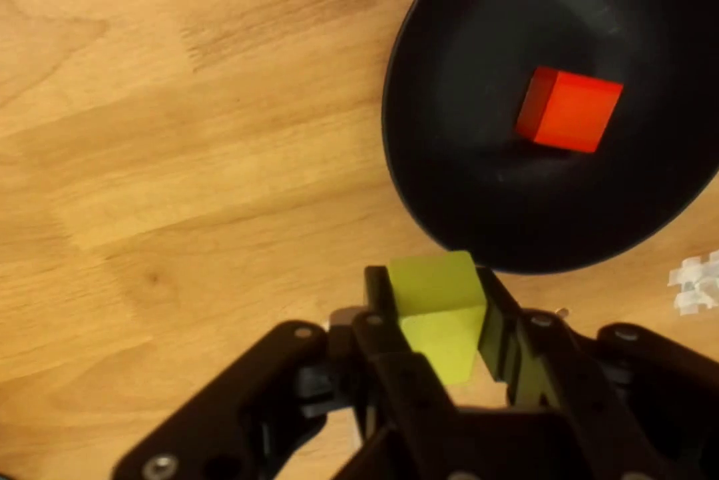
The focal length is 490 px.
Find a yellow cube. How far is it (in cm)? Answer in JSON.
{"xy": [441, 317], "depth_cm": 14.6}
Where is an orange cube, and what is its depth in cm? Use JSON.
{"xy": [571, 110], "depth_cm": 25.2}
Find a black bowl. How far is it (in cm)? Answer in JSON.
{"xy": [576, 200], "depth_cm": 28.2}
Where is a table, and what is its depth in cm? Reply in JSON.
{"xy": [110, 267], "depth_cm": 31.6}
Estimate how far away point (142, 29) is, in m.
0.26
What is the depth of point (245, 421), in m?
0.09
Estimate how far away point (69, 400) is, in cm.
36.1
